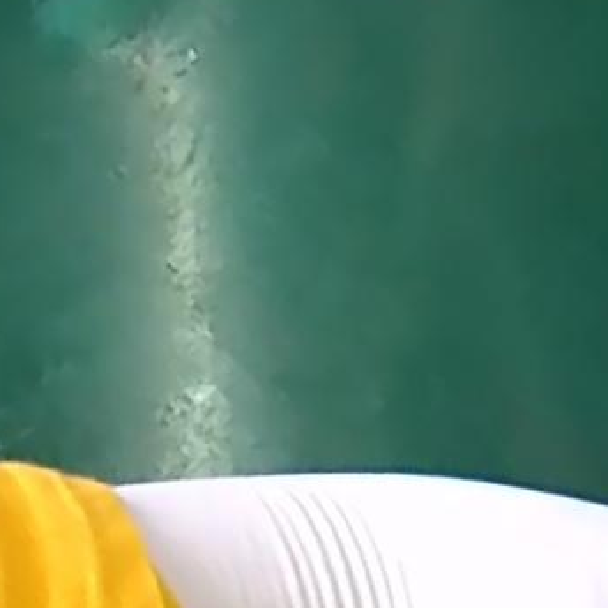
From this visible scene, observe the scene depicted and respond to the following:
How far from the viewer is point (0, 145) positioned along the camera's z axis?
1.291ft

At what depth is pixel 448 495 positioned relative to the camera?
10.93 inches

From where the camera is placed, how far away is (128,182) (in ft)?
1.26

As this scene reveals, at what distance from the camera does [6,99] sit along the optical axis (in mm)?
404

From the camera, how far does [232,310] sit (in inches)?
14.44

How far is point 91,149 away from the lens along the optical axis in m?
0.39

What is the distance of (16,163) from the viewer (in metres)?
0.39

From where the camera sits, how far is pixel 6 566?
0.661 feet
